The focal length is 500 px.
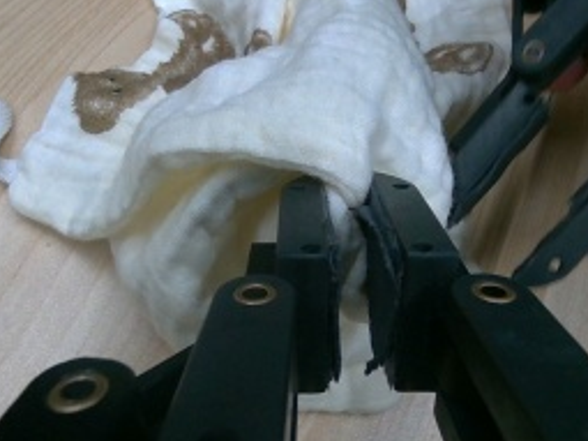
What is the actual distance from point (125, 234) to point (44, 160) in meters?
0.057

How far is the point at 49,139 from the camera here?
156 millimetres

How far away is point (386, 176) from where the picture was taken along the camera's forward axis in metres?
0.093

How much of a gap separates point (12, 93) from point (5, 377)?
9.4cm

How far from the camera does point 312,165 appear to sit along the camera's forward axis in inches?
3.34

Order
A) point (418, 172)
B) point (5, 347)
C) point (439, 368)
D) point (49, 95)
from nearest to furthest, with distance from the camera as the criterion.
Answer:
1. point (439, 368)
2. point (418, 172)
3. point (5, 347)
4. point (49, 95)

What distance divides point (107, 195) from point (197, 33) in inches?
2.89

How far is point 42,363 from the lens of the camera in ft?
0.427

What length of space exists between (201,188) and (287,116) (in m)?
0.022

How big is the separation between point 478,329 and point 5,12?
20.0 cm

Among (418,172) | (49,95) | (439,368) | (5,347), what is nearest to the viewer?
(439,368)

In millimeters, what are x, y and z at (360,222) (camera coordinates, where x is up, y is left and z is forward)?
(0, -12, 89)

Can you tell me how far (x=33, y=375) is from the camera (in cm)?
12.9

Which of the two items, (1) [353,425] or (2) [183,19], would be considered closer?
(1) [353,425]

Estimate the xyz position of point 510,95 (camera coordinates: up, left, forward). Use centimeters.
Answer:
(3.1, -5.4, 12.3)

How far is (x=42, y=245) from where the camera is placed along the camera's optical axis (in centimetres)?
14.5

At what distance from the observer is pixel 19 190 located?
0.492 feet

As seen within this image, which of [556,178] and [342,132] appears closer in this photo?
[342,132]

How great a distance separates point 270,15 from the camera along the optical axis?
16.1 centimetres

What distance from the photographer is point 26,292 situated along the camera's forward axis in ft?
0.454

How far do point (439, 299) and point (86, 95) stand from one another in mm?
135

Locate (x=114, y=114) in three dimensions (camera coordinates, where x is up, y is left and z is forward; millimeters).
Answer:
(34, 57, 161)
